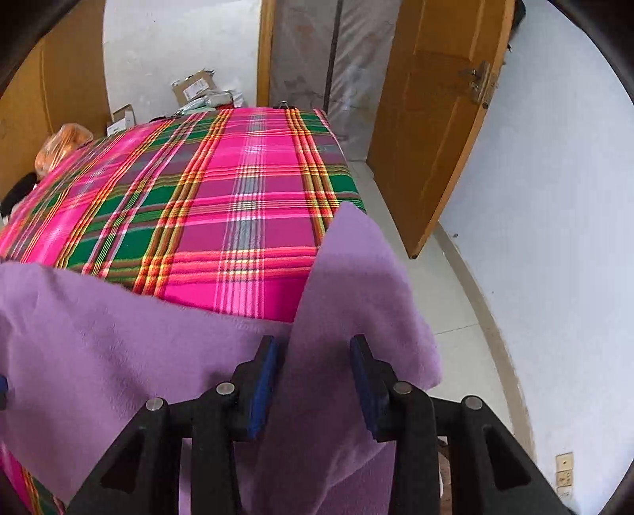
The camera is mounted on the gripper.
Question: Camera distance of the spot at pixel (x=436, y=272)? Reply in plain English.
Answer: The camera is 114.8 centimeters from the spot at pixel (x=436, y=272).

Question: Tell me which of the spot at pixel (x=129, y=197) and the spot at pixel (x=129, y=135) sits nearer to the lens. Reply in plain English.
Answer: The spot at pixel (x=129, y=197) is closer.

Question: The spot at pixel (x=333, y=465) or the spot at pixel (x=240, y=171), farther from camera? Reply in plain English.
Answer: The spot at pixel (x=240, y=171) is the more distant one.

Question: What is the depth value of the spot at pixel (x=411, y=258)? Reply in plain English.
Answer: I'd say 118.2 centimeters.

